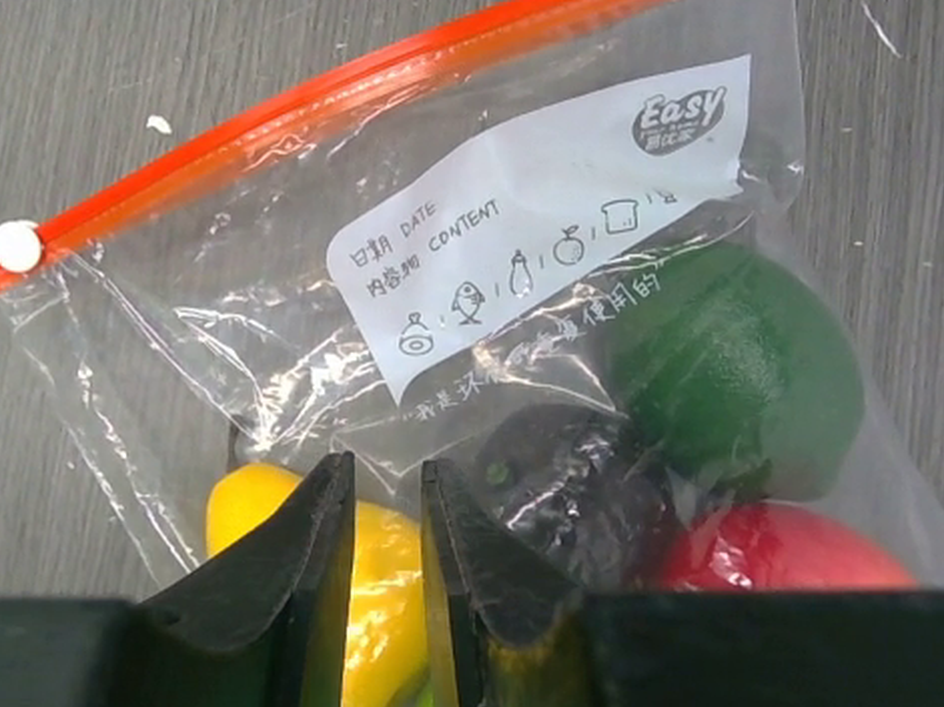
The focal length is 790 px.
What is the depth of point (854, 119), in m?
0.292
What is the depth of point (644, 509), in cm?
22.8
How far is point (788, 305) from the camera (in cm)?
22.5
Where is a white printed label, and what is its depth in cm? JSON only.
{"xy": [536, 221], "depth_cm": 22.6}
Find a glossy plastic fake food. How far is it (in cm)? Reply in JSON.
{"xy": [738, 371], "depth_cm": 22.2}
